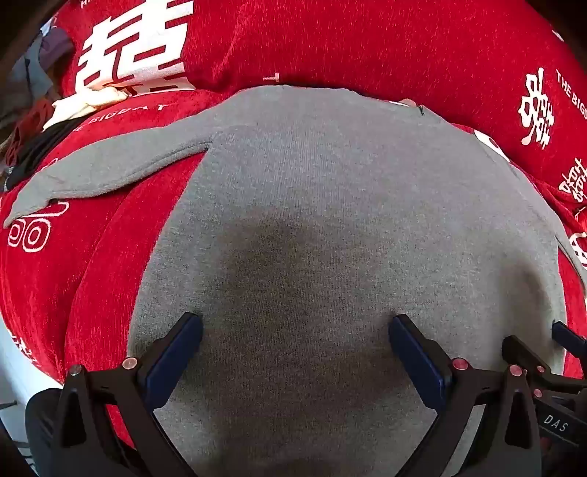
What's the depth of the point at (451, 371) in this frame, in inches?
2.3

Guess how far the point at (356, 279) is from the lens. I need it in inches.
4.8

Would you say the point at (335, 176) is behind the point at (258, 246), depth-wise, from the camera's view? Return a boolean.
true

